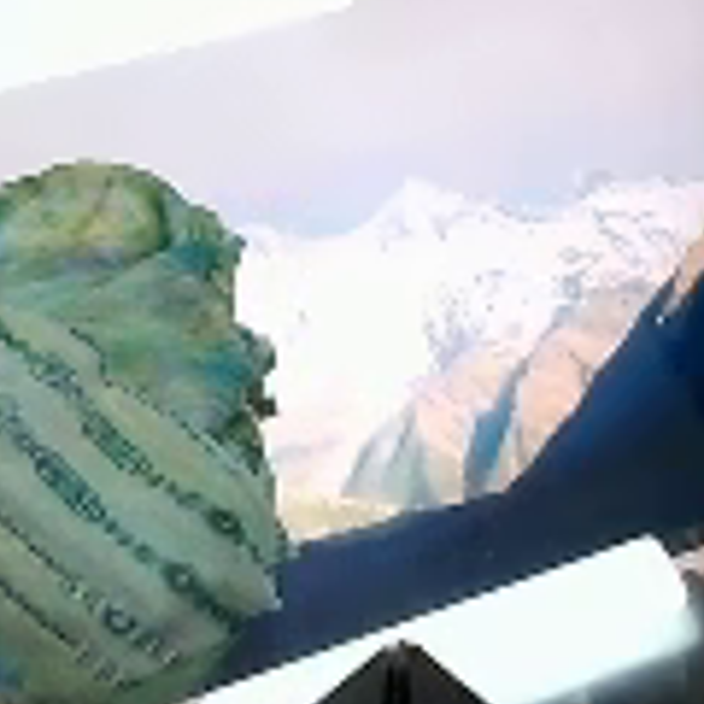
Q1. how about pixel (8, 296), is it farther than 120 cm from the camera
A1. No.

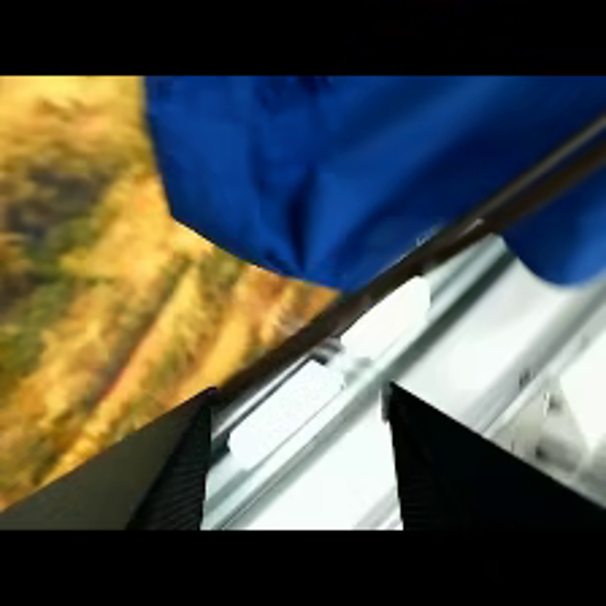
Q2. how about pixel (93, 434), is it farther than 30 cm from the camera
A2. Yes.

